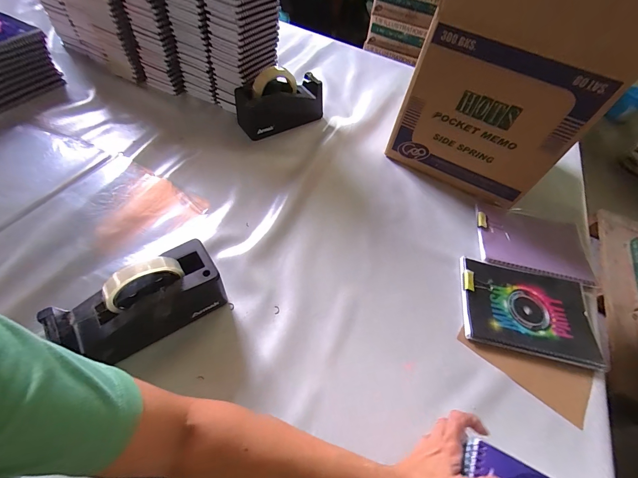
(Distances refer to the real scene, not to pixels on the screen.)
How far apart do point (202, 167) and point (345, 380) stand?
492 millimetres

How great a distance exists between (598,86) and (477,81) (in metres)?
0.16

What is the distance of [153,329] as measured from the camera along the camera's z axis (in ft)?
1.32

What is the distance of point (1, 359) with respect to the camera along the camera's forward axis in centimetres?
17.1

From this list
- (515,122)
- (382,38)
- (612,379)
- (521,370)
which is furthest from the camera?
(382,38)

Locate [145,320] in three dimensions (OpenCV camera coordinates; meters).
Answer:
(-0.219, 0.104, 0.381)

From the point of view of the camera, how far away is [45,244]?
18.92 inches

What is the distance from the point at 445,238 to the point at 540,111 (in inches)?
10.10

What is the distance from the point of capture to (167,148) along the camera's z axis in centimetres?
64.4

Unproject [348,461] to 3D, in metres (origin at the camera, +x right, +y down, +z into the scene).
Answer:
(0.027, 0.208, 0.282)

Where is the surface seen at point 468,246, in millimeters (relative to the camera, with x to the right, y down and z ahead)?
(286, 15, 577)

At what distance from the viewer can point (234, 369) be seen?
42.3 centimetres

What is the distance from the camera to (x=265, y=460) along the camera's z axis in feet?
0.87

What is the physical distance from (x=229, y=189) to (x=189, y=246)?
21.4 centimetres

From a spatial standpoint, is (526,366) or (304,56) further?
(304,56)

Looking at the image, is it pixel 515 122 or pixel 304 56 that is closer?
pixel 515 122

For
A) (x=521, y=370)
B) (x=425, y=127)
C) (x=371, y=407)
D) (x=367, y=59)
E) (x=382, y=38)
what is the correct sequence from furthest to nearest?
1. (x=382, y=38)
2. (x=367, y=59)
3. (x=425, y=127)
4. (x=521, y=370)
5. (x=371, y=407)

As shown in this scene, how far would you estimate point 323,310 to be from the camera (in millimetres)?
488

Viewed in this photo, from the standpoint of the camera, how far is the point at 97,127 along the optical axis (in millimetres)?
656

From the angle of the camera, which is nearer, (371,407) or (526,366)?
(371,407)

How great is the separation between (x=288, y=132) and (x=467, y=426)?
0.65m

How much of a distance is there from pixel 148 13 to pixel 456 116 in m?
0.66

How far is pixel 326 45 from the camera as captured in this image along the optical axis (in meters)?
0.98
